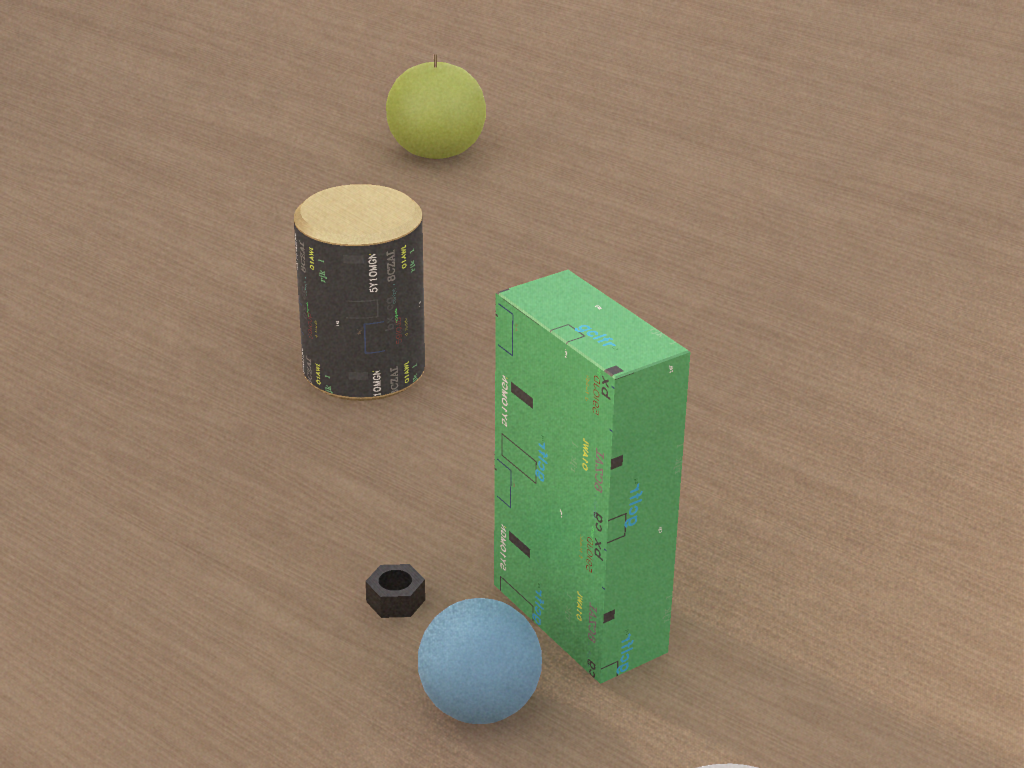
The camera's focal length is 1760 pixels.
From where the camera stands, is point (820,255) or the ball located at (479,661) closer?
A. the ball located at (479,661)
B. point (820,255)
A. the ball located at (479,661)
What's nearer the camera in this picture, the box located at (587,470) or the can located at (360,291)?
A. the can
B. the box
B. the box
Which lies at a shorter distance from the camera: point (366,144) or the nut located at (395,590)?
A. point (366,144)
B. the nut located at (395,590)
B. the nut located at (395,590)
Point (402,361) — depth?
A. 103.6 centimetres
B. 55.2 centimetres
A. 103.6 centimetres
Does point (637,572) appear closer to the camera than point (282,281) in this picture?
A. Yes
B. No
A. Yes
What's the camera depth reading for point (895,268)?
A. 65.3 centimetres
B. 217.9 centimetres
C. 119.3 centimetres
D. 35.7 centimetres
C. 119.3 centimetres
